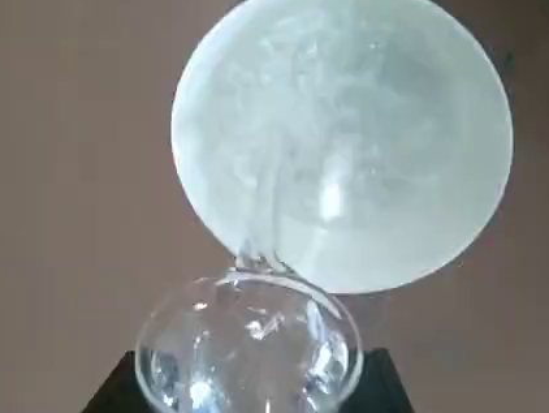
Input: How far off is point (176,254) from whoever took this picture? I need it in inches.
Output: About 11 in from the camera.
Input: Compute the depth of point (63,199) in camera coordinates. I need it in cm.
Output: Approximately 27 cm.
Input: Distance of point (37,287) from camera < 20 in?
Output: Yes.
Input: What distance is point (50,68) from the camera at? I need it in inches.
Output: The depth is 9 in.
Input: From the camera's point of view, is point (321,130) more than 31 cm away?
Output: No.
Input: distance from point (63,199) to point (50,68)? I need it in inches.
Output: Roughly 3 in.
